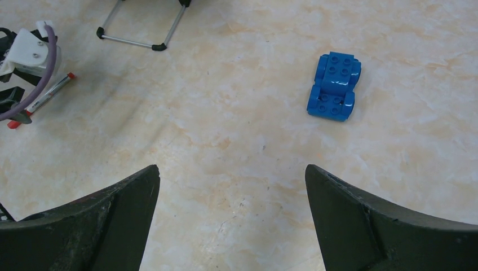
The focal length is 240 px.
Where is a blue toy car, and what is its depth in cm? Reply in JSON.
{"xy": [339, 68], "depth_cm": 32.0}
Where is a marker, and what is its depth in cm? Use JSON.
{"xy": [53, 91], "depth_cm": 43.9}
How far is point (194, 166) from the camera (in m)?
0.350
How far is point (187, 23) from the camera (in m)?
0.442
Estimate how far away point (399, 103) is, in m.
0.328
